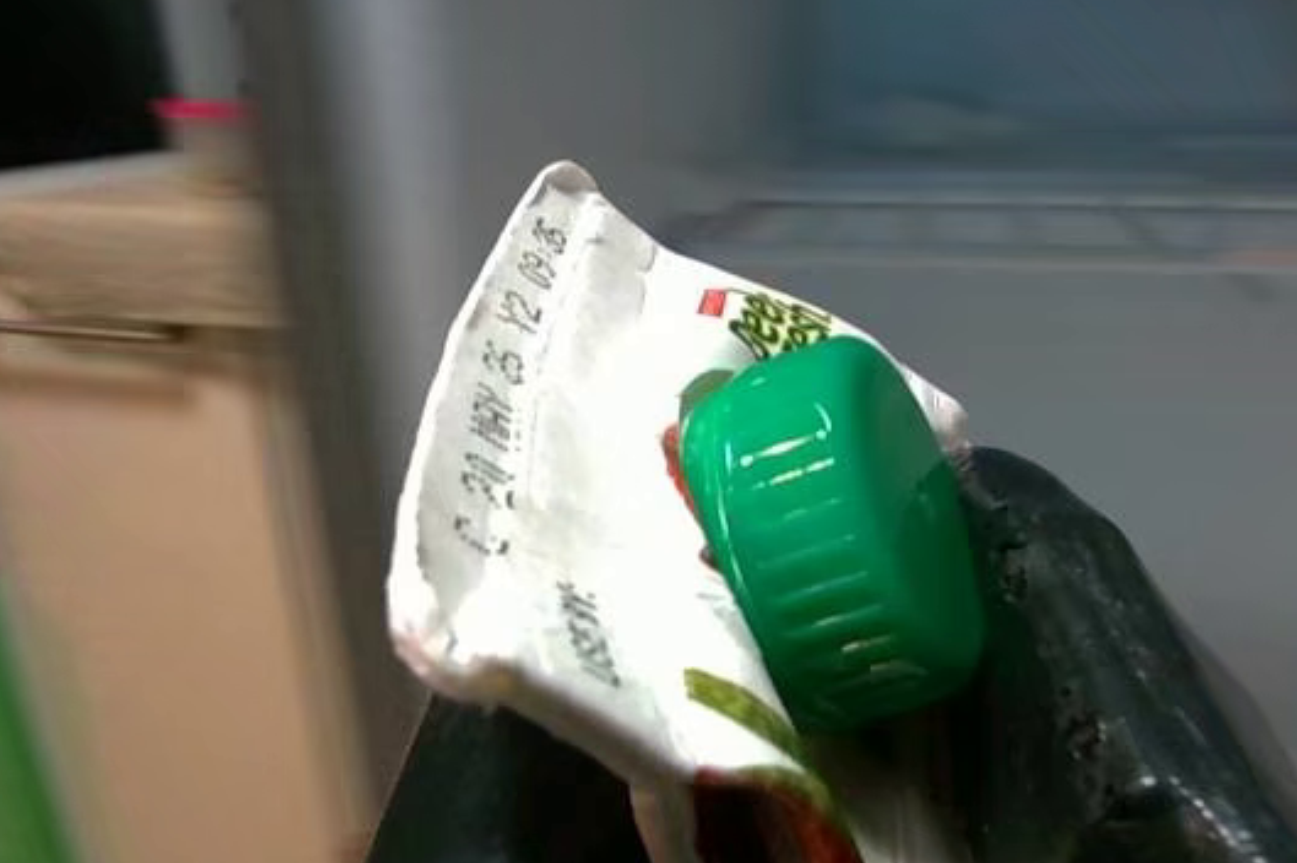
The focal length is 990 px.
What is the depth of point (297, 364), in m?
0.171
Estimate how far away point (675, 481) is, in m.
0.073
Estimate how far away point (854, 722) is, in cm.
6.9
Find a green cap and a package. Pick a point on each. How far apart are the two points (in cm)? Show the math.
Green cap: at (817, 471), depth ≈ 6.8 cm
Package: at (555, 501), depth ≈ 6.5 cm
Difference across the image ≈ 1.8 cm
Depth difference = 6.8 − 6.5 = 0.3 cm
Distance = √(difference across the image² + depth difference²) = √(1.8² + 0.3²) = 1.8 cm
